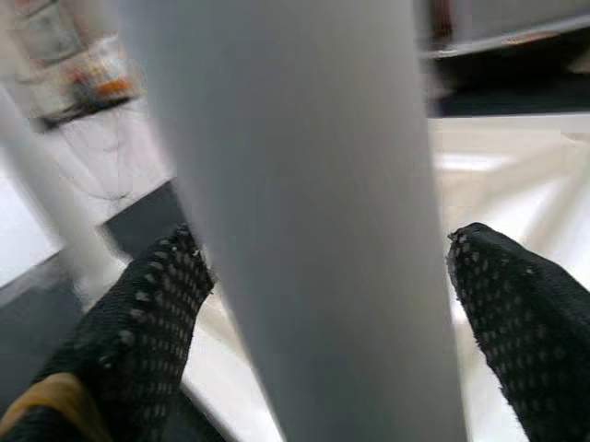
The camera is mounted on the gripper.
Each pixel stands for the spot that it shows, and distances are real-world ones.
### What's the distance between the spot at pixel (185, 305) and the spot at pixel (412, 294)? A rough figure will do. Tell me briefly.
Close to 4cm.

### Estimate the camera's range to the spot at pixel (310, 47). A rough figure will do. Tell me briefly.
Maybe 6cm.

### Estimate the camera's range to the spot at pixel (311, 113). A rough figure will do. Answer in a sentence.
It's roughly 6cm from the lens.

